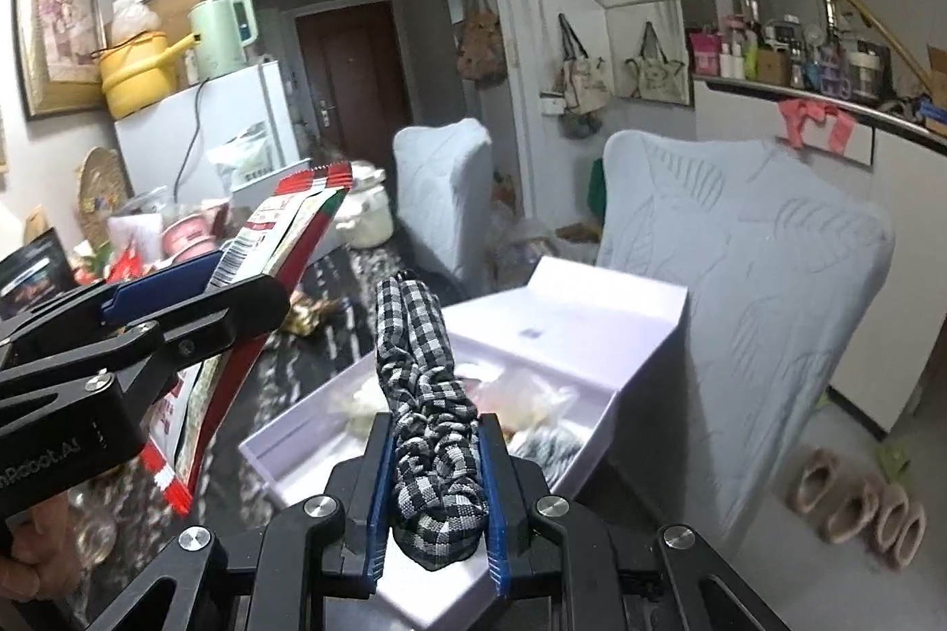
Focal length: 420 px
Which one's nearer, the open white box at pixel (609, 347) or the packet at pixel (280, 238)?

The packet.

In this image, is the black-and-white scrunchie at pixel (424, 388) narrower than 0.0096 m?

No.

